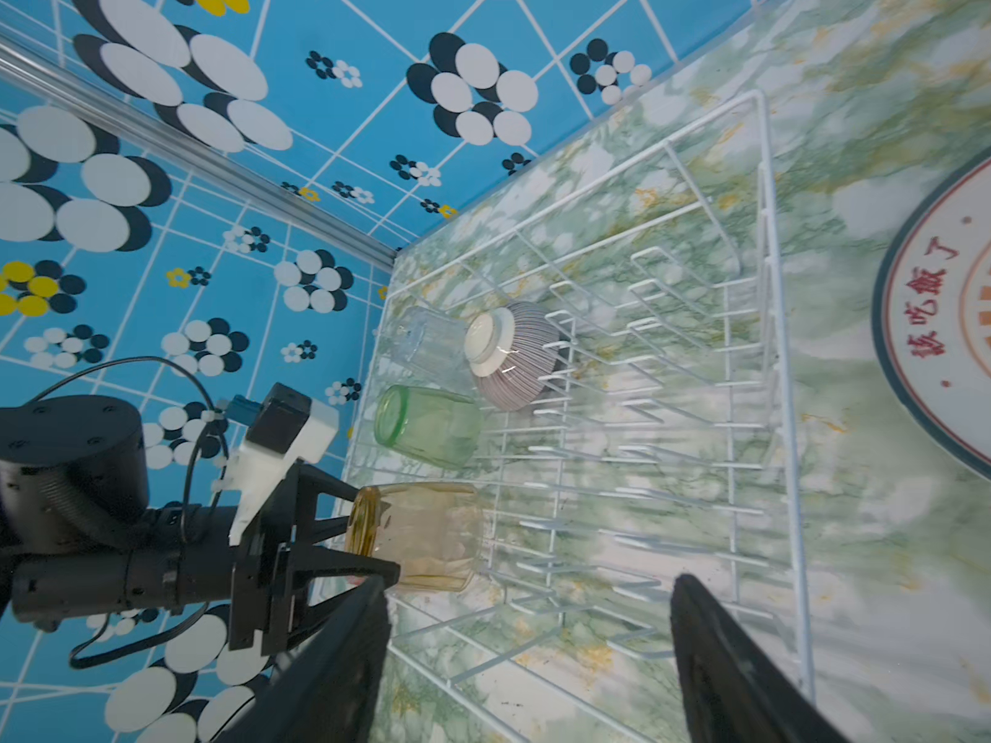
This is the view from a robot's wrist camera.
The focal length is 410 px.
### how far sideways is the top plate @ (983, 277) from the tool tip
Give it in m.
Should be 0.223 m right.

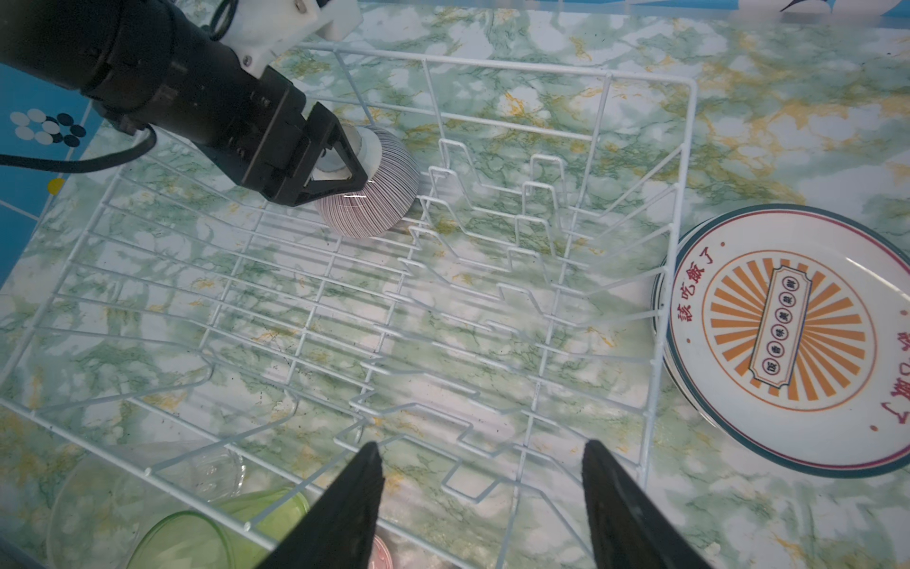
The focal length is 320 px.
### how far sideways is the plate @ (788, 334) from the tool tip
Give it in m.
Should be 0.229 m right.

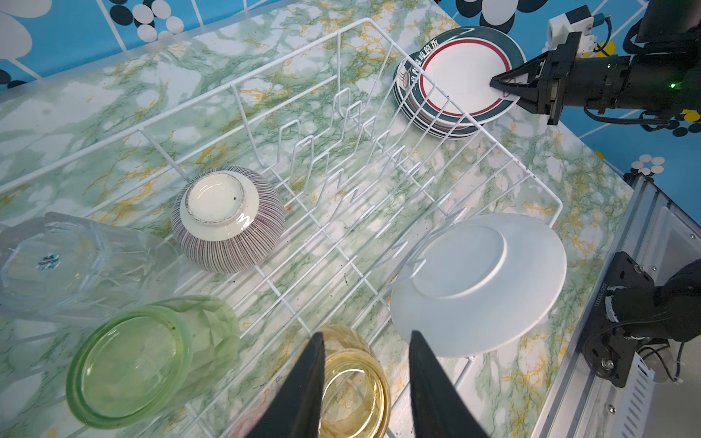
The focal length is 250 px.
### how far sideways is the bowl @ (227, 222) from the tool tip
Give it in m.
Should be 0.127 m left.

